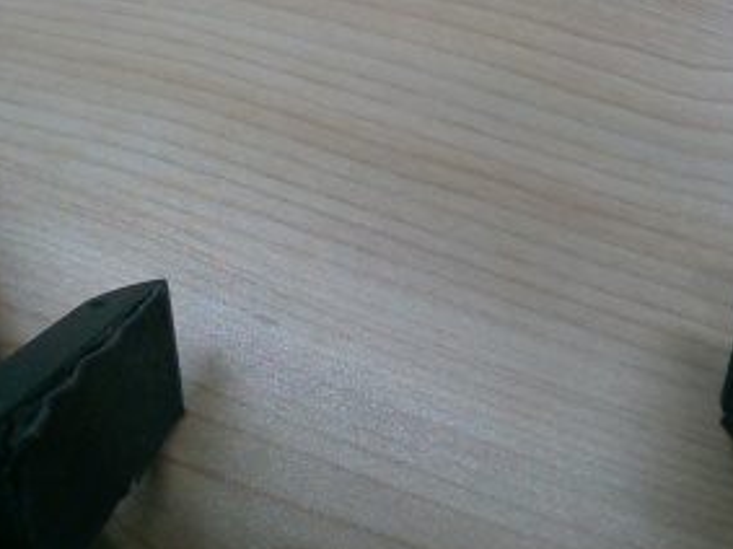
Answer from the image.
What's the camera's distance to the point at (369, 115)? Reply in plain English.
Measured from the camera, the point at (369, 115) is 124 millimeters away.
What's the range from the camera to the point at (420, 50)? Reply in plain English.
The point at (420, 50) appears at a camera distance of 131 millimeters.
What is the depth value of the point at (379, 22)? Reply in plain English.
The point at (379, 22) sits 136 millimeters from the camera.
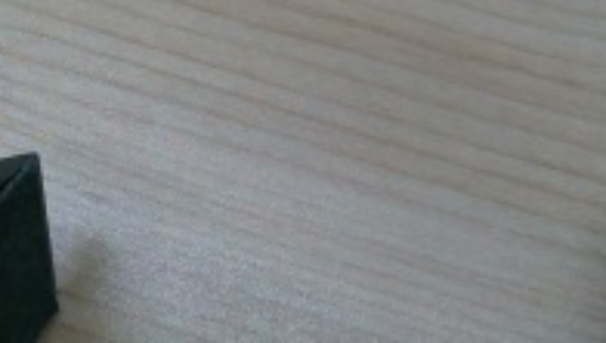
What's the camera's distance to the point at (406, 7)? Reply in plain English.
Measured from the camera, the point at (406, 7) is 120 millimeters away.
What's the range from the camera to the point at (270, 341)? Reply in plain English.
The point at (270, 341) appears at a camera distance of 96 millimeters.
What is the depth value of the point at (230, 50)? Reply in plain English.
The point at (230, 50) sits 116 millimeters from the camera.
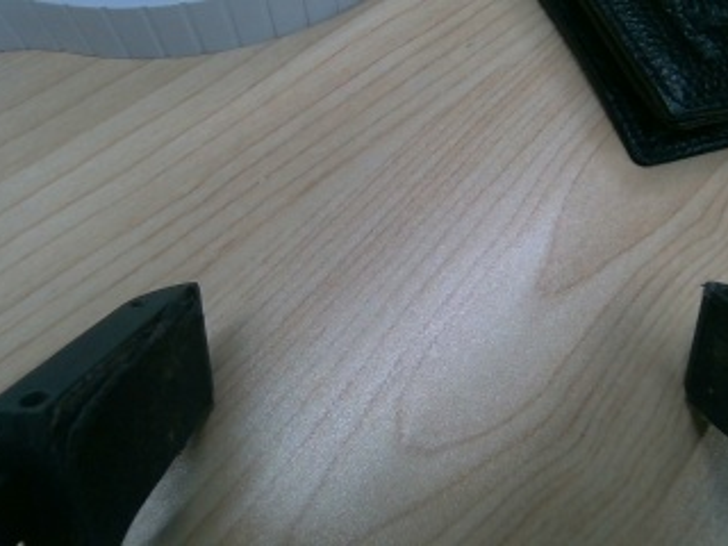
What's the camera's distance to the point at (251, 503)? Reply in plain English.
Measured from the camera, the point at (251, 503) is 88 millimeters away.
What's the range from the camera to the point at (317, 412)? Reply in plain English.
The point at (317, 412) appears at a camera distance of 94 millimeters.
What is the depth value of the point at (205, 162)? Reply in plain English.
The point at (205, 162) sits 123 millimeters from the camera.
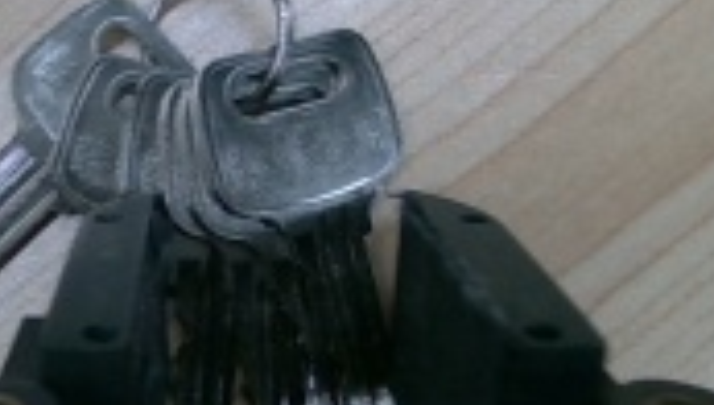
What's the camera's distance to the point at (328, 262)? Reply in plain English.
Measured from the camera, the point at (328, 262) is 95 millimeters away.
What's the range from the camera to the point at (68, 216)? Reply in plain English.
The point at (68, 216) appears at a camera distance of 108 millimeters.
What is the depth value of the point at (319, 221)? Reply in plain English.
The point at (319, 221) sits 95 millimeters from the camera.
